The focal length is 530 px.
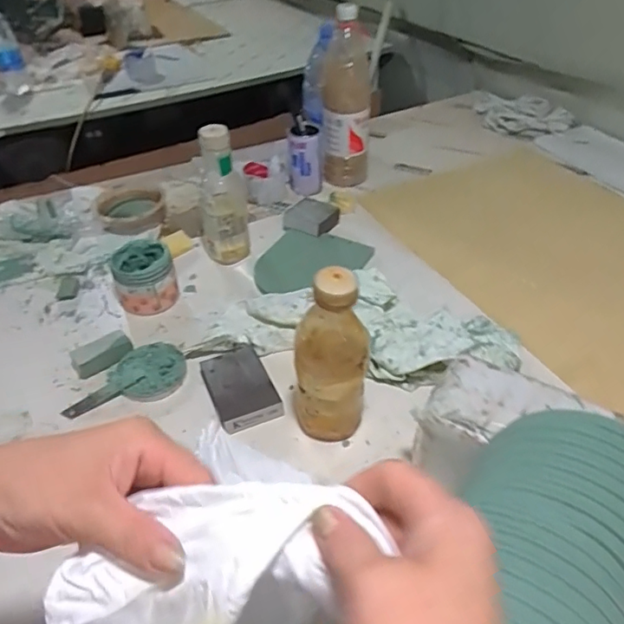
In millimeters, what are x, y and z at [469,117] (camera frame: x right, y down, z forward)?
(385, -476, 1286)

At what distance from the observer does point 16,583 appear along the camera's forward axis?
0.469 meters

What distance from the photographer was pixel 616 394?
617 mm

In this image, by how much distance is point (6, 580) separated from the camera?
1.550 ft

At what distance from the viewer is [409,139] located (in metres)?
1.245

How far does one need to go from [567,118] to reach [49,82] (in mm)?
1402

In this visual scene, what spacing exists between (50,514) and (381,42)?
1.758 m

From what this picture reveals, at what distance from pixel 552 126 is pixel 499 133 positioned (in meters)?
0.114

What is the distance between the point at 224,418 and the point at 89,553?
31.8cm

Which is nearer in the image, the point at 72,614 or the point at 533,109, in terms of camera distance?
the point at 72,614

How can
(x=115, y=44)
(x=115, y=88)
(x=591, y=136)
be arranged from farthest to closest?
1. (x=115, y=44)
2. (x=115, y=88)
3. (x=591, y=136)

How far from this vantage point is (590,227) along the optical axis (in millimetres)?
810

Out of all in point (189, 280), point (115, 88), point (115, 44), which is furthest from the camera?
point (115, 44)

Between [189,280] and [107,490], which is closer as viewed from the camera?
[107,490]

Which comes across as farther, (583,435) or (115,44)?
(115,44)

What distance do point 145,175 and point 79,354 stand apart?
579 millimetres

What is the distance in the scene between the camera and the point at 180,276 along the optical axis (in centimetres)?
80.9

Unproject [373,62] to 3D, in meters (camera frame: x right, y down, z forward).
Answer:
(0.202, -0.812, 1.711)

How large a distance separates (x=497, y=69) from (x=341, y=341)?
1.275 meters

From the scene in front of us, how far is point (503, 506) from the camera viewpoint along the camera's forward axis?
13.44 inches

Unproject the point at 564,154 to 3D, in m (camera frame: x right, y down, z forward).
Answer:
(0.560, -0.349, 1.163)

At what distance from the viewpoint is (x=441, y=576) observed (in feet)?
0.605

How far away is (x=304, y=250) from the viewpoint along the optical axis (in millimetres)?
842
